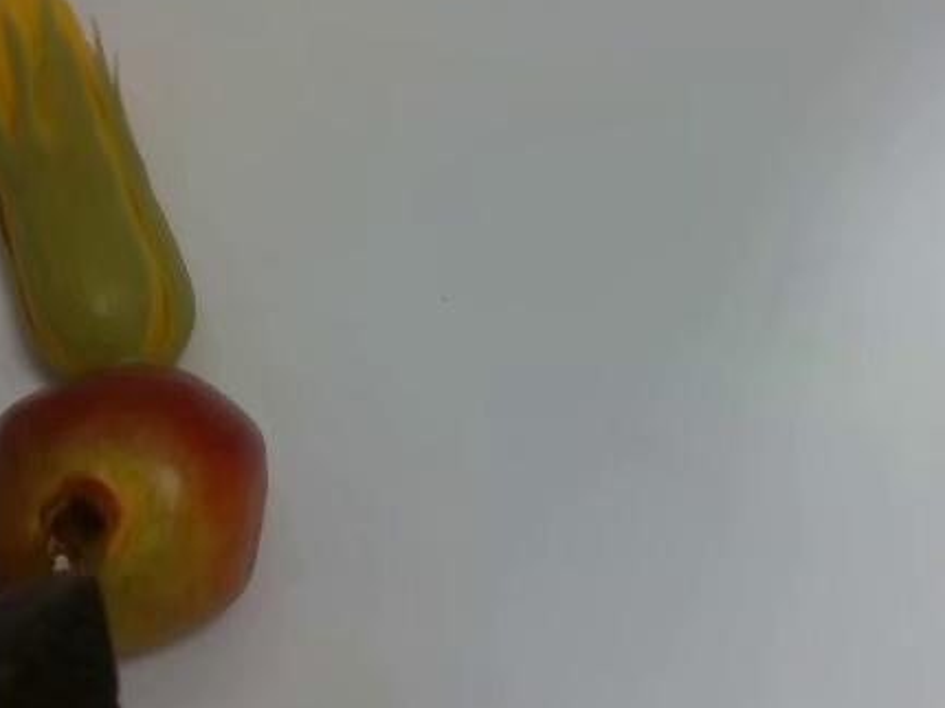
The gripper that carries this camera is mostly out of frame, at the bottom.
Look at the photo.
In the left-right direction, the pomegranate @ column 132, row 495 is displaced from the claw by 0.13m left.
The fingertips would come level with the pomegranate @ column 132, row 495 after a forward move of 0.19m.
